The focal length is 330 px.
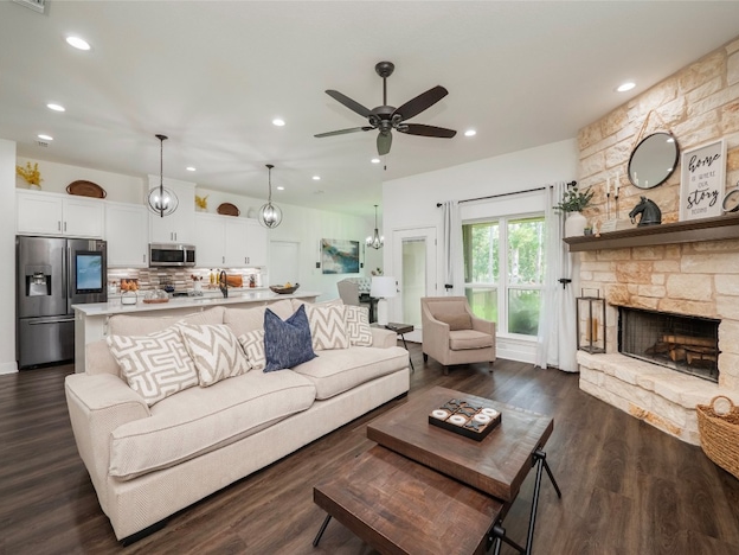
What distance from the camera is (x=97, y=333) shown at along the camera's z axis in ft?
11.4

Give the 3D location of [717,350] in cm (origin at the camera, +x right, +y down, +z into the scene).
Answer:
(293, 61, 271)

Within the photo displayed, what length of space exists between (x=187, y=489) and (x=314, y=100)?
322cm

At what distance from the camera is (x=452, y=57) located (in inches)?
100

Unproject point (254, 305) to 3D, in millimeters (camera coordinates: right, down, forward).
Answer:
(-1728, 419, 4915)

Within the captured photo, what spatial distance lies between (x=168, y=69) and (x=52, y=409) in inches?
130

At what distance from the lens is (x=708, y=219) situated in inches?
94.8

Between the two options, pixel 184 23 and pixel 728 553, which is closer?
pixel 728 553

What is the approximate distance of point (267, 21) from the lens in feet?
7.20

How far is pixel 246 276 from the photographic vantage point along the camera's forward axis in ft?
23.9

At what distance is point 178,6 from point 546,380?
15.8 ft

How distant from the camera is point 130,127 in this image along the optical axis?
3.77m

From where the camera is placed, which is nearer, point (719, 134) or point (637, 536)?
point (637, 536)

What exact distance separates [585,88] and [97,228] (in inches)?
263

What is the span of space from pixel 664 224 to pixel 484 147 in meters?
2.38

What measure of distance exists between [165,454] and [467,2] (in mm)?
3121

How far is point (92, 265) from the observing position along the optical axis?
4987mm

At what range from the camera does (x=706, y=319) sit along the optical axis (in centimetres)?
269

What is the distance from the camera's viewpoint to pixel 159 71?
2.73 m

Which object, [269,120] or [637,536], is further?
[269,120]

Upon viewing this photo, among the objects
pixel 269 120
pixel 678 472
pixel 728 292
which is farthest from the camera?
pixel 269 120

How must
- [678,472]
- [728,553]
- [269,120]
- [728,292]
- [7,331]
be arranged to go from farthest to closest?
[7,331] > [269,120] > [728,292] > [678,472] > [728,553]

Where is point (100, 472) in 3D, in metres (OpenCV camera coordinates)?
(-1.35, 0.98, 1.66)
